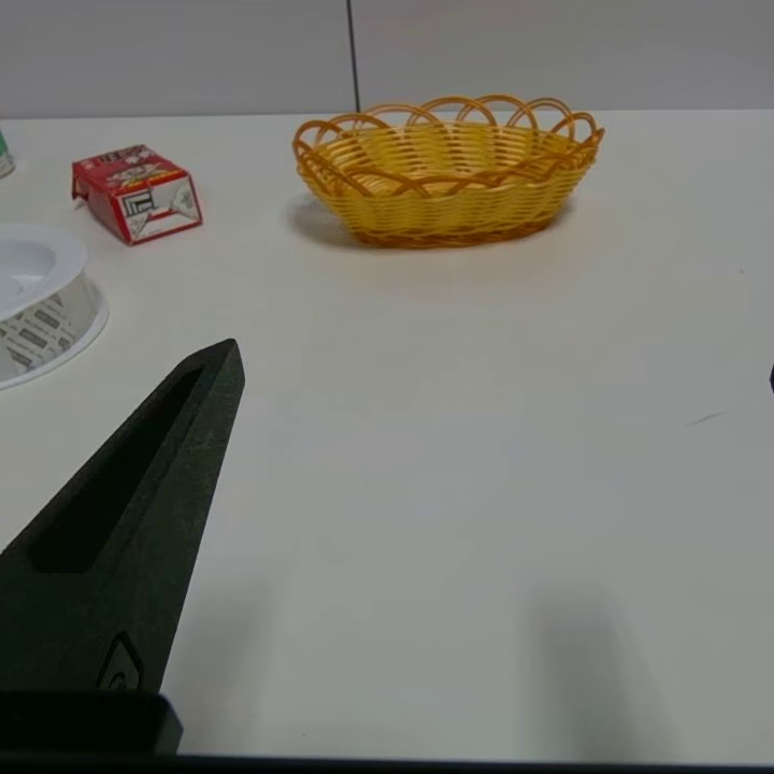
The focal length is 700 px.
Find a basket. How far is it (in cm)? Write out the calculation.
Location: (432, 181)
Edge pixels: (303, 179), (592, 163)
Span in the image = √((592 - 303)² + (179 - 163)²) = 289 px
Real span ≈ 16.4 cm
Distance from the camera = focal length × real span / span in the image = 700 × 16.4 / 289 = 39.7 cm
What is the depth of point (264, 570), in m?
0.24
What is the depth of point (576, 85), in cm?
58.6
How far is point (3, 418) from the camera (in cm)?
30.3
